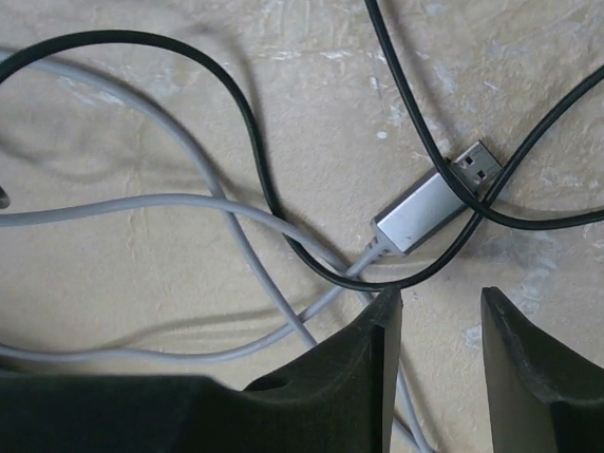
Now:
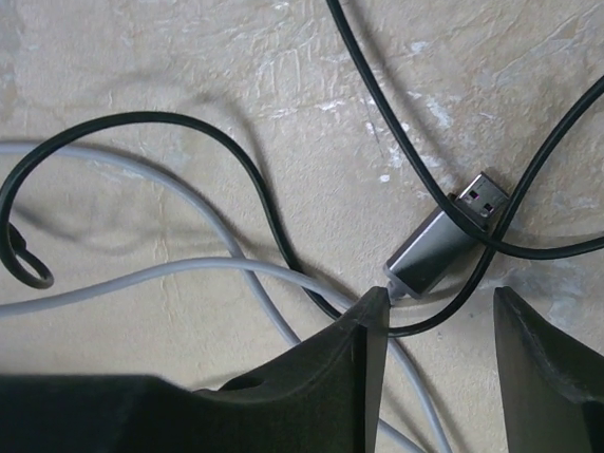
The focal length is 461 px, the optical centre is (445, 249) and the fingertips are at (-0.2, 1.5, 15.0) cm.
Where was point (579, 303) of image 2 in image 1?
[551, 275]
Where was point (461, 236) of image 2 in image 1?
[452, 199]
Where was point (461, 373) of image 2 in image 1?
[431, 333]
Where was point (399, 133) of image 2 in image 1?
[405, 91]
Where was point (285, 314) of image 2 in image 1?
[263, 261]
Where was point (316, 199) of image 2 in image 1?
[308, 147]
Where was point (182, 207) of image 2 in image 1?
[163, 140]
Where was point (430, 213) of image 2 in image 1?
[423, 175]
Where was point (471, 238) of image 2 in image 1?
[461, 202]
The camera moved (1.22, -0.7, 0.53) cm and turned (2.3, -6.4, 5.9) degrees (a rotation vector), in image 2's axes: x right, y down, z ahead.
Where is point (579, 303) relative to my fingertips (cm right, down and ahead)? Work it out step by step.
Same point in image 1: (551, 275)
Lens distortion: small
Corrected for the turn = (551, 275) rotated by (-2.3, 6.4, -5.9) degrees = (610, 281)
Parallax in x = 610 − 579 = 31 px
Pixels from centre = 610 − 445 = 165 px
Depth = (focal length × move right − pixels from centre × move ahead) ÷ parallax = (461 × 1.22 − 165 × 0.53) ÷ 31 = (562.42 − 87.45) ÷ 31 = 474.97 ÷ 31 = 15.3 cm
Right of the camera = (x − centre x) × depth ÷ focal length = (579 − 445) × 15.3 ÷ 461 = 4.4 cm
Down from the camera = (y − centre y) × depth ÷ focal length = (303 − 249) × 15.3 ÷ 461 = 1.8 cm
From the fingertips = (right, down, depth) − fingertips = (4.4, 1.8, 15.3) − (-0.2, 1.5, 15.0) = (4.6, 0.3, 0.3) cm
Between the fingers? maybe
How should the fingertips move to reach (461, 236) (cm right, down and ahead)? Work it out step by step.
Same point in image 1: (452, 199)
Lens distortion: small
Corrected for the turn = (452, 199) rotated by (-2.3, 6.4, -5.9) degrees = (499, 214)
Parallax in x = 499 − 461 = 38 px
Pixels from centre = 499 − 445 = 54 px
Depth = (focal length × move right − pixels from centre × move ahead) ÷ parallax = (461 × 1.22 − 54 × 0.53) ÷ 38 = (562.42 − 28.62) ÷ 38 = 533.8 ÷ 38 = 14.0 cm
Right of the camera = (x − centre x) × depth ÷ focal length = (461 − 445) × 14.0 ÷ 461 = 0.5 cm
Down from the camera = (y − centre y) × depth ÷ focal length = (236 − 249) × 14.0 ÷ 461 = -0.4 cm
From the fingertips = (right, down, depth) − fingertips = (0.5, -0.4, 14.0) − (-0.2, 1.5, 15.0) = (0.7, -1.9, -1.0) cm
Between the fingers? no
